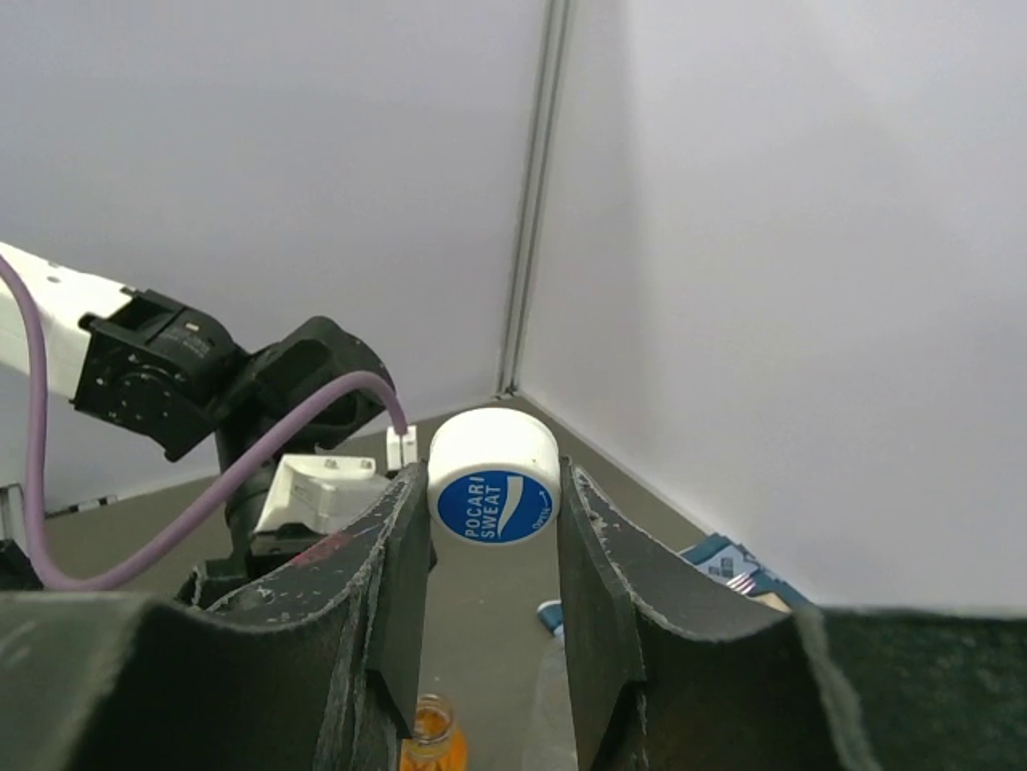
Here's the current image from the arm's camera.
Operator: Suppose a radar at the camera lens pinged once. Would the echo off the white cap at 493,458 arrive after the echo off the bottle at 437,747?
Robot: no
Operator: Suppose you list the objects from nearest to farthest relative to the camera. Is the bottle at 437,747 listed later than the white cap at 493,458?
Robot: yes
